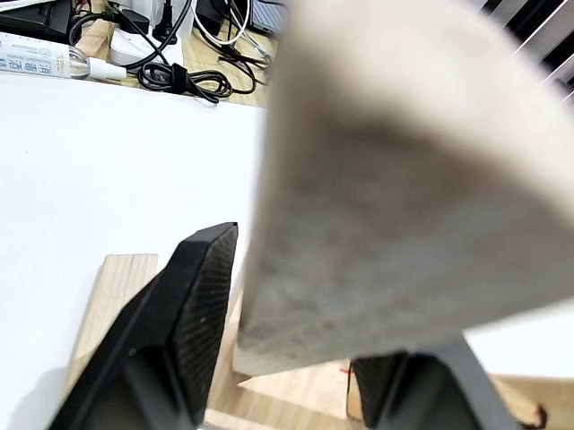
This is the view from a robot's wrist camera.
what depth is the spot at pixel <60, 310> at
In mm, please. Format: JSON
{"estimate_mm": 175}
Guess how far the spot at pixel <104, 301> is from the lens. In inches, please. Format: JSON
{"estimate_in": 7.1}
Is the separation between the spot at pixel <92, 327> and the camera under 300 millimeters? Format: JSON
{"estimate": true}
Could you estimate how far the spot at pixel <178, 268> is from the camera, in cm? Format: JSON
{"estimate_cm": 6.6}
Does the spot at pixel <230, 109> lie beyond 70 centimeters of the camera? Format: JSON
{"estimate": false}
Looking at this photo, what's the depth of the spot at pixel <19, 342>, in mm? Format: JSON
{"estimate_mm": 155}
